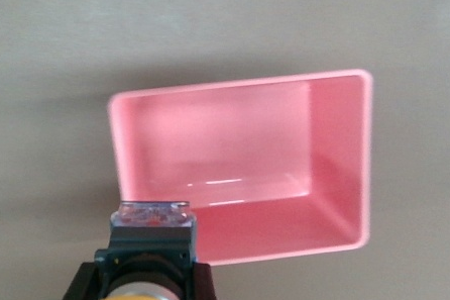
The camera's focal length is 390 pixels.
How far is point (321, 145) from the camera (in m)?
0.275
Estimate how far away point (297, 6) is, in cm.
27.4
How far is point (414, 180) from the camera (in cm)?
30.9
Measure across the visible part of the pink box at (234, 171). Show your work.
Actual size ≈ 14.5 cm
Edges: (119, 182), (369, 159)
Size in the image = sqrt((369 - 119)^2 + (182 - 159)^2) = 251 px
